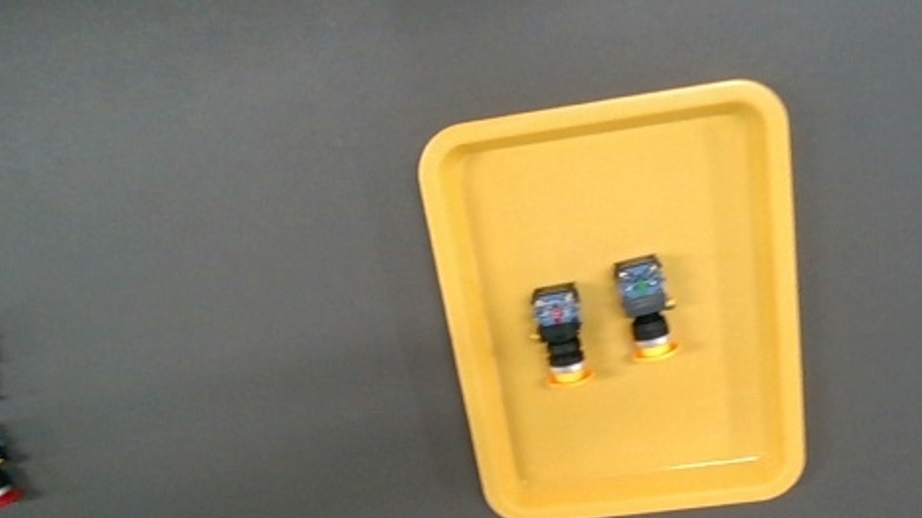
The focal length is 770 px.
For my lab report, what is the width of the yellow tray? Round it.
26 centimetres.
